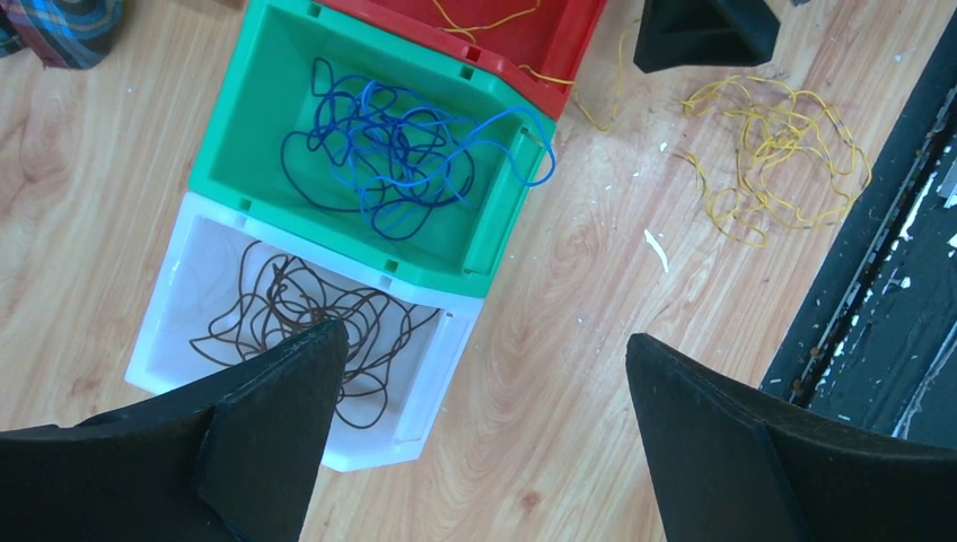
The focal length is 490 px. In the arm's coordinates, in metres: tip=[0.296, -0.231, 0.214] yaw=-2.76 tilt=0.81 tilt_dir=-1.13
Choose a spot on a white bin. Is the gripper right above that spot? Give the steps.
White bin: at (213, 232)
Where the gripper would land: (504, 283)
Gap right in the picture ≈ -0.172 m
Gap up in the picture ≈ 0.032 m
Picture right, in the arm's axes = (cos(yaw), sin(yaw)) = (cos(-2.76), sin(-2.76)) = (-0.928, -0.372)
Picture up, in the arm's axes = (-sin(yaw), cos(yaw)) = (0.372, -0.928)
Move = gap right × picture right + gap up × picture up = -0.172 × (-0.928, -0.372) + 0.032 × (0.372, -0.928) = (0.172, 0.034) m
Target = tip + move = (0.296, -0.231) + (0.172, 0.034) = (0.468, -0.197) m
Distance to move = √(0.172² + 0.034²) = 0.175 m
Lined up (within 0.02 m)? 0.175 ≥ 0.02, so no
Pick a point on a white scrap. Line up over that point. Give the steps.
White scrap: at (649, 237)
Where the gripper would land: (504, 283)
Gap right in the picture ≈ 0.101 m
Gap up in the picture ≈ 0.035 m
Picture right, in the arm's axes = (cos(yaw), sin(yaw)) = (cos(-2.76), sin(-2.76)) = (-0.928, -0.372)
Picture up, in the arm's axes = (-sin(yaw), cos(yaw)) = (0.372, -0.928)
Move = gap right × picture right + gap up × picture up = 0.101 × (-0.928, -0.372) + 0.035 × (0.372, -0.928) = (-0.081, -0.070) m
Target = tip + move = (0.296, -0.231) + (-0.081, -0.070) = (0.215, -0.301) m
Distance to move = √((-0.081)² + (-0.070)²) = 0.107 m
Lined up before moving (within 0.02 m)? 0.107 ≥ 0.02, so no
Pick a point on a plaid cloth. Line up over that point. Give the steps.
Plaid cloth: at (64, 28)
Where the gripper would land: (504, 283)
Gap right in the picture ≈ -0.283 m
Gap up in the picture ≈ 0.160 m
Picture right, in the arm's axes = (cos(yaw), sin(yaw)) = (cos(-2.76), sin(-2.76)) = (-0.928, -0.372)
Picture up, in the arm's axes = (-sin(yaw), cos(yaw)) = (0.372, -0.928)
Move = gap right × picture right + gap up × picture up = -0.283 × (-0.928, -0.372) + 0.160 × (0.372, -0.928) = (0.322, -0.043) m
Target = tip + move = (0.296, -0.231) + (0.322, -0.043) = (0.618, -0.274) m
Distance to move = √(0.322² + (-0.043)²) = 0.325 m
Lined up before moving (within 0.02 m)? 0.325 ≥ 0.02, so no
